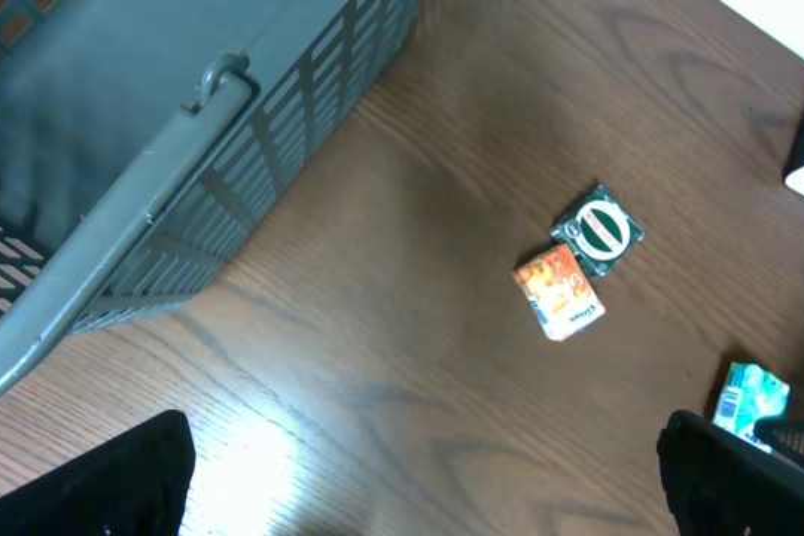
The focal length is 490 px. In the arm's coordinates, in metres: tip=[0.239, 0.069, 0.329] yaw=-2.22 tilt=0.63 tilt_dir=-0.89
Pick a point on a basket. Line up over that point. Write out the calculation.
Basket: pixel (42, 283)
Going straight down, the gripper lands at: (354, 362)
Offset right in the picture ≈ -0.116 m
Offset up in the picture ≈ 0.037 m
Picture right, in the arm's axes = (cos(yaw), sin(yaw)) = (cos(-2.22), sin(-2.22)) = (-0.605, -0.797)
Picture up, in the arm's axes = (-sin(yaw), cos(yaw)) = (0.797, -0.605)
Move = offset right · picture right + offset up · picture up = -0.116 · (-0.605, -0.797) + 0.037 · (0.797, -0.605) = (0.100, 0.070) m
New position = tip + move = (0.239, 0.069) + (0.100, 0.070) = (0.339, 0.139) m
Distance to move = √(0.100² + 0.070²) = 0.122 m
Lined up to begin with (within 0.02 m)? 0.122 ≥ 0.02, so no
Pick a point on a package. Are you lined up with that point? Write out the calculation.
Package: pixel (553, 280)
Going straight down, the gripper lands at: (354, 362)
Offset right in the picture ≈ 0.171 m
Offset up in the picture ≈ 0.073 m
Picture right, in the arm's axes = (cos(yaw), sin(yaw)) = (cos(-2.22), sin(-2.22)) = (-0.605, -0.797)
Picture up, in the arm's axes = (-sin(yaw), cos(yaw)) = (0.797, -0.605)
Move = offset right · picture right + offset up · picture up = 0.171 · (-0.605, -0.797) + 0.073 · (0.797, -0.605) = (-0.045, -0.180) m
New position = tip + move = (0.239, 0.069) + (-0.045, -0.180) = (0.194, -0.111) m
Distance to move = √((-0.045)² + (-0.180)²) = 0.186 m
Lined up (within 0.02 m)? 0.186 ≥ 0.02, so no
